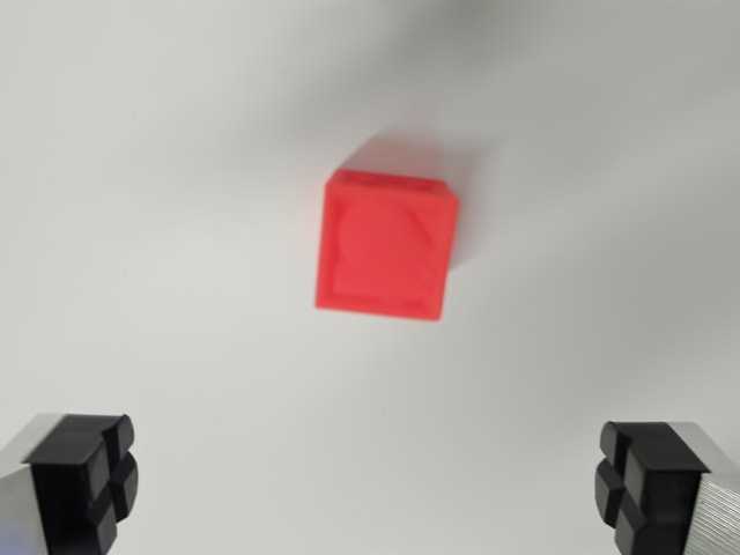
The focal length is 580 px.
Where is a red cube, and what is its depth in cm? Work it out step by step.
Position in the image: (389, 224)
Edges: (321, 237), (450, 251)
Size in pixels = sqrt((450 - 321)^2 + (251 - 237)^2) = 130 px
Real size: about 5.3 cm
Distance = focal length * real size / size in pixels = 580 * 5.3 / 130 = 23.6 cm
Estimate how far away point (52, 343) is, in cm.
31.1
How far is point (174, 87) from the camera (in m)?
0.270
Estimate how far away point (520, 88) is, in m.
0.268
